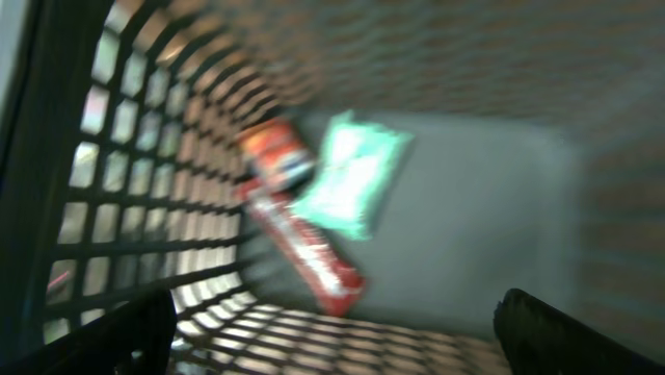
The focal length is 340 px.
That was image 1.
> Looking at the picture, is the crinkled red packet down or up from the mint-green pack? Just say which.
Down.
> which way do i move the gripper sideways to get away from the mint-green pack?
Left.
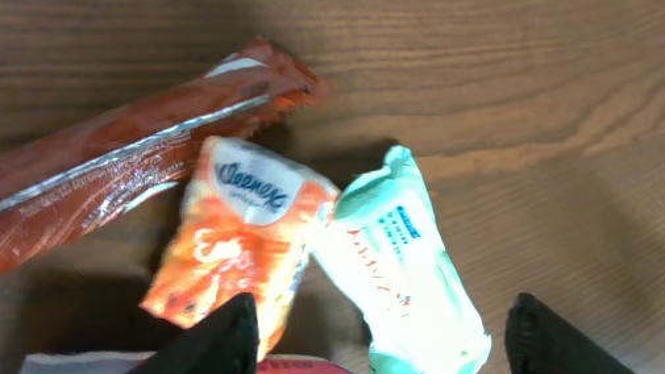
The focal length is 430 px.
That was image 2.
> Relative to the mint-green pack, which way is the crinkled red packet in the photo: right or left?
Left.
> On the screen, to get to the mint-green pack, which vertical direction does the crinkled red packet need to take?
Down.
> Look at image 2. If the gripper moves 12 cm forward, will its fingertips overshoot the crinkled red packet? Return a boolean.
True
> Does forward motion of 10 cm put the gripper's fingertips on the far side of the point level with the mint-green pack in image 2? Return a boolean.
True
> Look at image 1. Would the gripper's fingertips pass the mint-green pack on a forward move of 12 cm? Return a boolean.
False
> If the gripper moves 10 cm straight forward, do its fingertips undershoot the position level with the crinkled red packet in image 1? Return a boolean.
True
